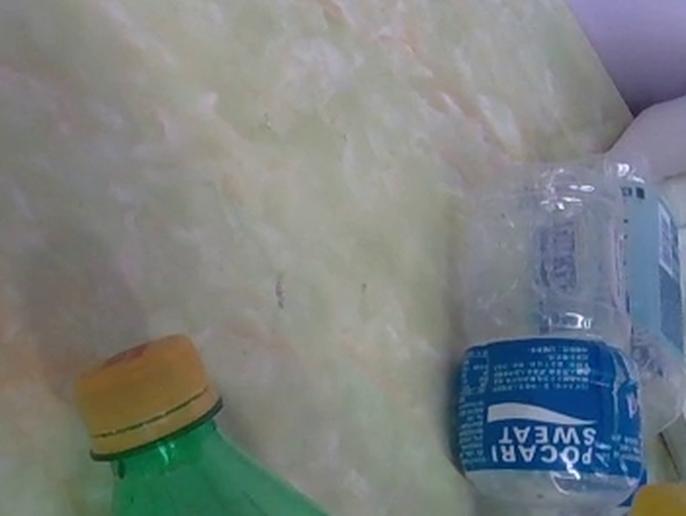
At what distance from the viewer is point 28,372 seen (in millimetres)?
184

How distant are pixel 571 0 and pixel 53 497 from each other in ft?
1.645

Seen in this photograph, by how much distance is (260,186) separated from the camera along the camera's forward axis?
262 millimetres

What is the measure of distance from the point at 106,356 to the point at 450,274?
17.8 cm

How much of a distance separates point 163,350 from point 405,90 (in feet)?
0.695

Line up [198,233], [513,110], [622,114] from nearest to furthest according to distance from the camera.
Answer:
1. [198,233]
2. [513,110]
3. [622,114]

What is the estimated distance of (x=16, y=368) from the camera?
18.2 centimetres

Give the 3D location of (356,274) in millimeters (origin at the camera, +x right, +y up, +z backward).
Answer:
(4, -6, -291)

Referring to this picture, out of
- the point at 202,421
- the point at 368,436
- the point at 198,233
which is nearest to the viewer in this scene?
the point at 202,421

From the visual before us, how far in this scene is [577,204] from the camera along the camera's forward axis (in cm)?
32.1

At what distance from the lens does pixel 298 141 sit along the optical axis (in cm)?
28.2

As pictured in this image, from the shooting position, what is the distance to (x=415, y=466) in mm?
295

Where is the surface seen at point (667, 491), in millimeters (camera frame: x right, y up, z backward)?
(36, -26, -92)

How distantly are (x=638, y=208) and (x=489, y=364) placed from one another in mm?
125

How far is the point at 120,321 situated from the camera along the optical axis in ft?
0.682

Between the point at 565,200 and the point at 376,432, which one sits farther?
the point at 565,200

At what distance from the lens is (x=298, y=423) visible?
252 mm

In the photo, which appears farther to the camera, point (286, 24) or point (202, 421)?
point (286, 24)

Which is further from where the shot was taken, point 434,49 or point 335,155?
point 434,49

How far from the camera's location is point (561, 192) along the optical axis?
1.088 feet

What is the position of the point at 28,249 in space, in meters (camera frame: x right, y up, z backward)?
(-0.082, 0.002, -0.190)

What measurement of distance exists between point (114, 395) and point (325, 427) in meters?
0.112
